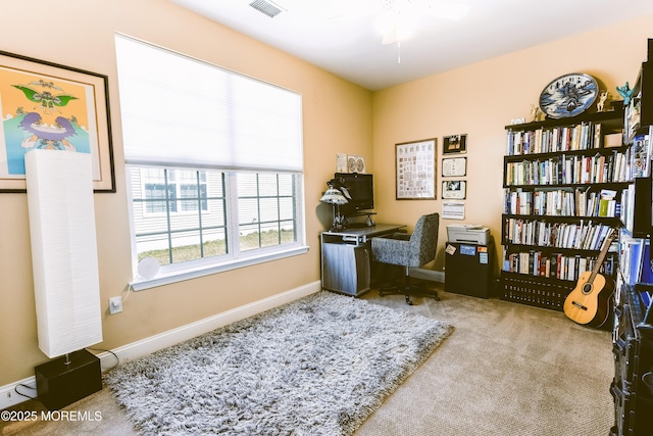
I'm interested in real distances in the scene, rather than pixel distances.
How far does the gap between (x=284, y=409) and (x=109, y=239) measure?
158cm

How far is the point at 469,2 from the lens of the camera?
237cm

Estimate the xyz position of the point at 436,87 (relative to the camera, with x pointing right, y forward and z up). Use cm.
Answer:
(137, 384, 163)

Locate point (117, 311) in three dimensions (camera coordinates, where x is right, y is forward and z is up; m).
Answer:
(-1.43, 2.10, -0.64)

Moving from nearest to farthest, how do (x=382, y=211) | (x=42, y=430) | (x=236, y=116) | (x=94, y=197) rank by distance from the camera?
(x=42, y=430) < (x=94, y=197) < (x=236, y=116) < (x=382, y=211)

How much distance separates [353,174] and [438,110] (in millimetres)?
1316

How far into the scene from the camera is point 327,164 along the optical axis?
3.73 metres

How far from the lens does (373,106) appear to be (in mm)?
4453

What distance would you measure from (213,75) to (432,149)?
8.78 feet

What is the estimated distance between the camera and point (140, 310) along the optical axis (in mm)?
2225

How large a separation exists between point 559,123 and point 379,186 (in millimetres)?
2183

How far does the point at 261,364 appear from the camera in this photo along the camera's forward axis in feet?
6.79

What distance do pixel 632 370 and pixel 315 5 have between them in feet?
9.09

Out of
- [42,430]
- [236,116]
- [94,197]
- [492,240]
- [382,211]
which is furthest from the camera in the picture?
[382,211]

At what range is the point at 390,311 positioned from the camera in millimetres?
2914

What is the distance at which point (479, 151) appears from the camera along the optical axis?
358 cm

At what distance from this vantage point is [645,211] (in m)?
1.53

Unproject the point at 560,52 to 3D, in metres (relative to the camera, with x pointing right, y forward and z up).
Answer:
(2.29, 3.01, 1.62)

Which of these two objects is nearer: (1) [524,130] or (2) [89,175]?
(2) [89,175]

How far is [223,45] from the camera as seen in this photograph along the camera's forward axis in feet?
8.75

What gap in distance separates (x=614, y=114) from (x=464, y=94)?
4.67 feet

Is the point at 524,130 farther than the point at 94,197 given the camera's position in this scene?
Yes

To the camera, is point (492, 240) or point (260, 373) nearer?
point (260, 373)
